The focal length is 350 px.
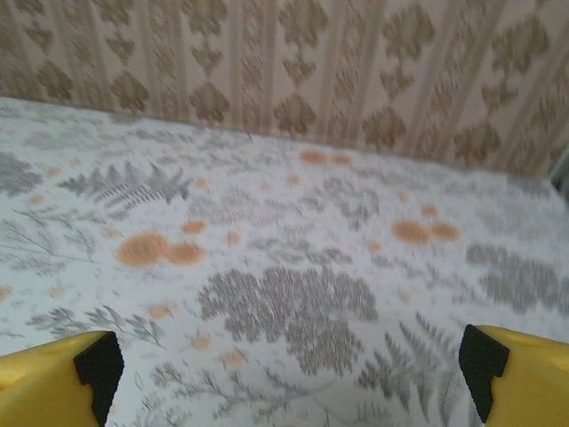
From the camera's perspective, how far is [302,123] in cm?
56.1

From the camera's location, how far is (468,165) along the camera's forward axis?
1.808ft

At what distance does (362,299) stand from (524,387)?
24.4 cm

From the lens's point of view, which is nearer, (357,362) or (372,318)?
(357,362)

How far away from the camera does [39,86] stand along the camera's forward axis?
61.1cm

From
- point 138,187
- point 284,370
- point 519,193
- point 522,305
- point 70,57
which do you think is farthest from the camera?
point 70,57

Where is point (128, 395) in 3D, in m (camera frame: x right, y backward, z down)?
(-0.108, -0.233, 0.124)

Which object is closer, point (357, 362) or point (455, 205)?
point (357, 362)

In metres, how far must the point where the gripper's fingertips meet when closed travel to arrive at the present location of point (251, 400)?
0.17

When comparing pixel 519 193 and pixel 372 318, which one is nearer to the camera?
pixel 372 318

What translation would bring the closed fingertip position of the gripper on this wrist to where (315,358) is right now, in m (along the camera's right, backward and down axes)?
(0.020, -0.171, 0.075)

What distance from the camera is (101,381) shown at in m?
0.09

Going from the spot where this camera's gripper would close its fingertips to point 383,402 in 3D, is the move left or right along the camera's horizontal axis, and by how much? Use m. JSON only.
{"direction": "right", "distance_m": 0.067}

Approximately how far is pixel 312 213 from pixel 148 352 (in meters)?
0.22

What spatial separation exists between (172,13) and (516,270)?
0.55 metres

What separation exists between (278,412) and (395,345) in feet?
0.35

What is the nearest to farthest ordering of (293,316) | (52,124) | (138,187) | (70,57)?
1. (293,316)
2. (138,187)
3. (52,124)
4. (70,57)

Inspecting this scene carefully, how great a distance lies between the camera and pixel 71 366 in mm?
74

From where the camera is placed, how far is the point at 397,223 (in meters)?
0.40

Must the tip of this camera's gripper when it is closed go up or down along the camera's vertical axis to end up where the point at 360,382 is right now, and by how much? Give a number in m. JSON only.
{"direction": "down", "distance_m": 0.088}

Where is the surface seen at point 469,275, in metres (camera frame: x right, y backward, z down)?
(0.182, -0.342, 0.062)

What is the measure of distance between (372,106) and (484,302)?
1.062 feet

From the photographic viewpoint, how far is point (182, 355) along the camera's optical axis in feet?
0.85

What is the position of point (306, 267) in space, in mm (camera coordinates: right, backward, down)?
(19, -336, 52)

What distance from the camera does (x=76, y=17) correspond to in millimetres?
526

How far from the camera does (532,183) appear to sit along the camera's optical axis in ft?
1.60

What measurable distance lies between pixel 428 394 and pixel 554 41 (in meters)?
0.46
